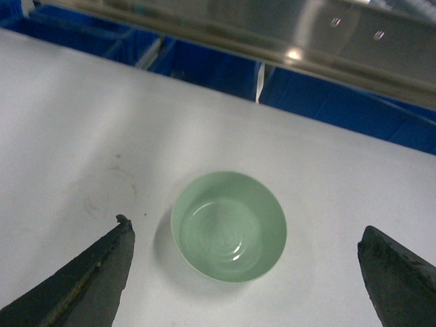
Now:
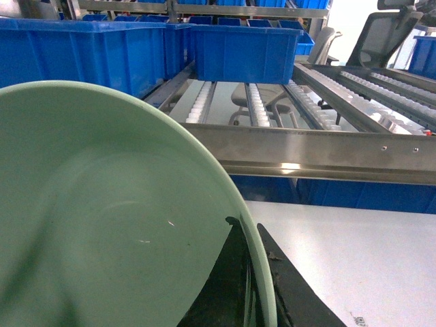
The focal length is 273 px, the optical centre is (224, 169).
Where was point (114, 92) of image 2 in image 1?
moved
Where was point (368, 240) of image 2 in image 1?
[285, 147]
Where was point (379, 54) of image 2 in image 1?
out of view
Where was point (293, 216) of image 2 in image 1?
[205, 100]
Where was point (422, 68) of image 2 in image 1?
out of view
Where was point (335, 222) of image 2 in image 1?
[255, 118]
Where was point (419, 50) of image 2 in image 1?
out of view
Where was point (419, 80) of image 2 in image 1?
out of view
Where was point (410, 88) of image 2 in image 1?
out of view
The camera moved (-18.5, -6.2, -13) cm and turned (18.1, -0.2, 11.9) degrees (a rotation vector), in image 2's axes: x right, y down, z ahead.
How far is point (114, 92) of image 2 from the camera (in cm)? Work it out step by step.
Match in image 1: it moved, so can't triangulate
Depth ≈ 6.3 cm
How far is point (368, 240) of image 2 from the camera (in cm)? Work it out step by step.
Match in image 1: (285, 147)
Lens distortion: small
Corrected for the turn = (285, 147) rotated by (-18.1, 0.2, -11.9) degrees = (290, 221)
Disparity in x = 290 - 368 = -78 px
Pixels from centre = 290 - 224 = 66 px
Depth = (focal length * move right - pixels from centre * move ahead) / disparity = (273 * (-18.5) - 66 * (-13)) / (-78) = (-5050.5 - (-858)) / (-78) = -4192.5 / (-78) = 53.8 cm
